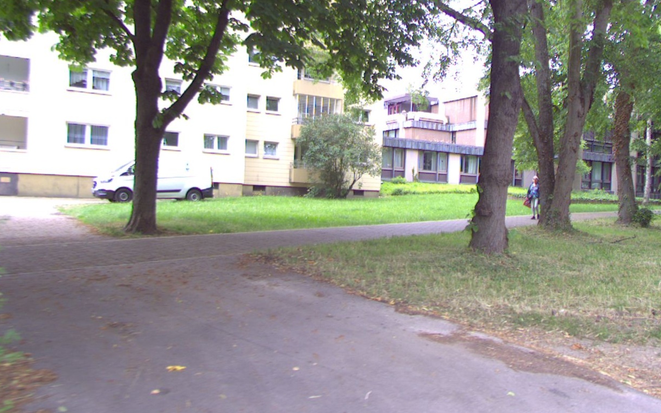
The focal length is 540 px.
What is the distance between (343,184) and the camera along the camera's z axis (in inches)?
1224

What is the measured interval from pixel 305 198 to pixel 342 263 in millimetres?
20072

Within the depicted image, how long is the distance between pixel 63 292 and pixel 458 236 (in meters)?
9.10

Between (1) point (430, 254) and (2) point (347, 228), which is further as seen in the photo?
(2) point (347, 228)

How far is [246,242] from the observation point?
1128 centimetres

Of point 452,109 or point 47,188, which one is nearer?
point 47,188

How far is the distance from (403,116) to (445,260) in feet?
158

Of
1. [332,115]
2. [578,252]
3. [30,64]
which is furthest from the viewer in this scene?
[332,115]

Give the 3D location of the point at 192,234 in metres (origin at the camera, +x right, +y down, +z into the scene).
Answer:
(-3.04, 0.59, 12.24)

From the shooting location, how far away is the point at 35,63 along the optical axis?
1016 inches

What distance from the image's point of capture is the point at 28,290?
20.9 ft

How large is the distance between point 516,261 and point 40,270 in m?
7.25

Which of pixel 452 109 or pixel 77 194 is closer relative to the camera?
pixel 77 194

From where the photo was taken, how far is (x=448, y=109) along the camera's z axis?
56.9m

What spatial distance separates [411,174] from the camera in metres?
42.6

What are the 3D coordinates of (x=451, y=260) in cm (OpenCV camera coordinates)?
(203, 88, 887)

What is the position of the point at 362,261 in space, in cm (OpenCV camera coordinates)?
(53, 87, 889)

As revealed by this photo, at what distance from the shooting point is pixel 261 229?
13898 millimetres

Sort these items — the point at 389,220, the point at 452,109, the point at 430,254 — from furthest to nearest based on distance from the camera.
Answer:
the point at 452,109, the point at 389,220, the point at 430,254

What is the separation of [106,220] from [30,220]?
6.59ft

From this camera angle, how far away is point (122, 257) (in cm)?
884

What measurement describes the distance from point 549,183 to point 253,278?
35.5 ft

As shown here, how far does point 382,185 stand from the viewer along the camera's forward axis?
38517 millimetres
